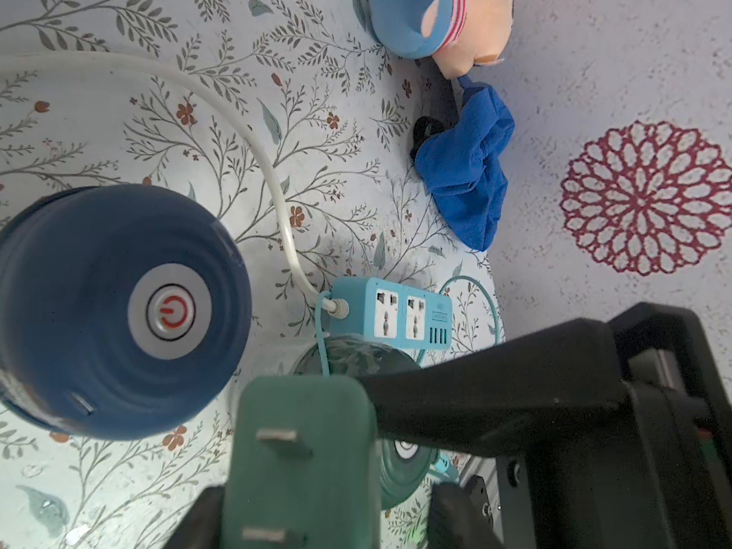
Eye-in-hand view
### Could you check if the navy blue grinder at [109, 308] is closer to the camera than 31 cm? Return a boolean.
True

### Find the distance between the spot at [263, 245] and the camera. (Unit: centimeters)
About 31.3 cm.

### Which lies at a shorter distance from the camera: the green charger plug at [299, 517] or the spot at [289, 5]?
The green charger plug at [299, 517].

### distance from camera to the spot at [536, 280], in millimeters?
About 649 mm.

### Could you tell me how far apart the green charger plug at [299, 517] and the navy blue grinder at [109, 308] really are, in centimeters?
About 9.0 cm.

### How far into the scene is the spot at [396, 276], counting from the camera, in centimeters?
About 42.6 cm.

